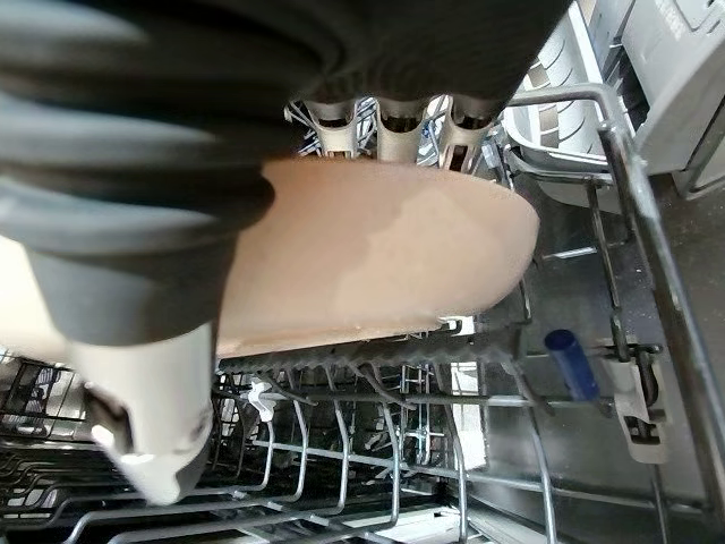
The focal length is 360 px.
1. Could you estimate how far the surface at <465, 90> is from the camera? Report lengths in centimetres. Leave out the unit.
8.8
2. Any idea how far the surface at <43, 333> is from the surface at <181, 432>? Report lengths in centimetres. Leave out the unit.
3.6
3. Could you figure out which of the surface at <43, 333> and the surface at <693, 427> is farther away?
surface at <693, 427>
